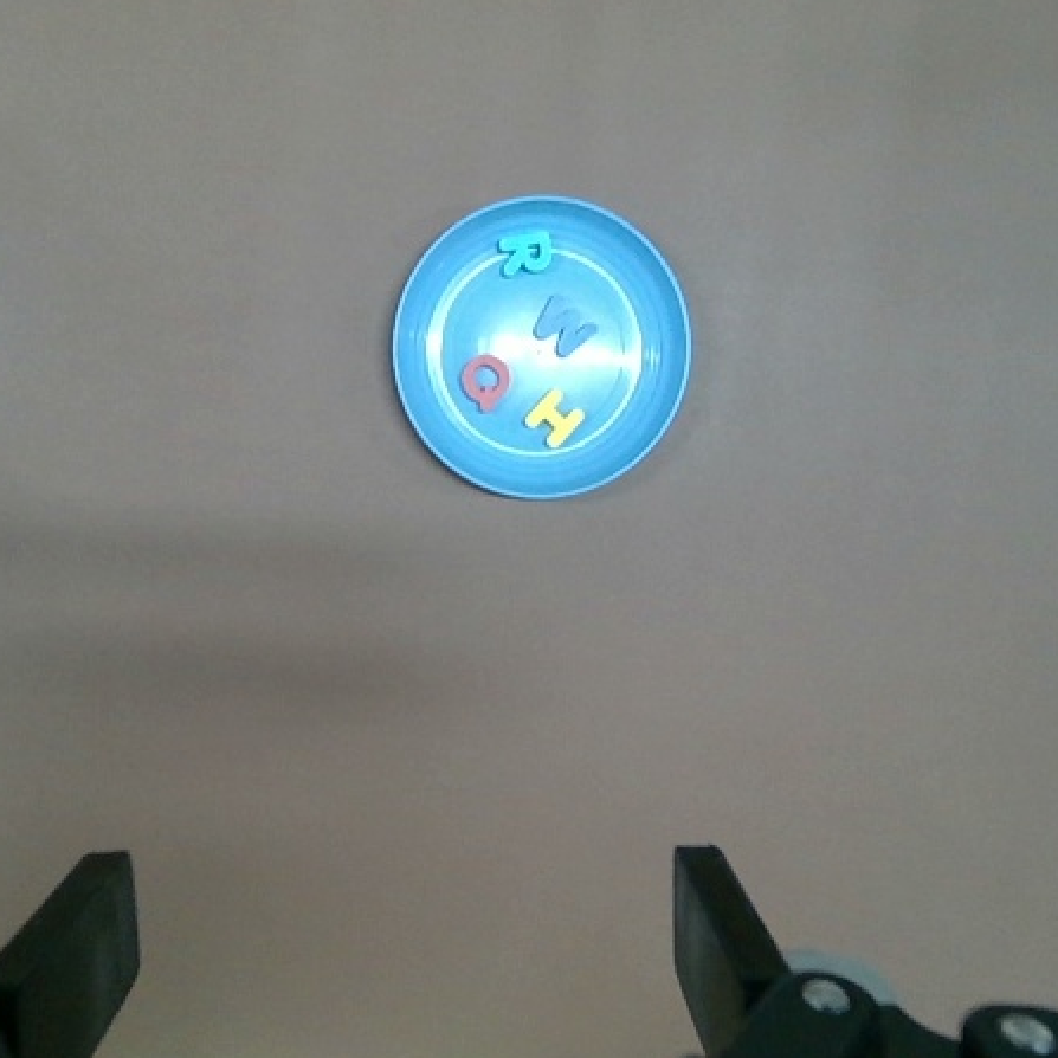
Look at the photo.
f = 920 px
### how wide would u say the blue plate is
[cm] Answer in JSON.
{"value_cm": 19.7}

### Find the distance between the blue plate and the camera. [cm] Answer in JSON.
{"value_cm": 62.1}

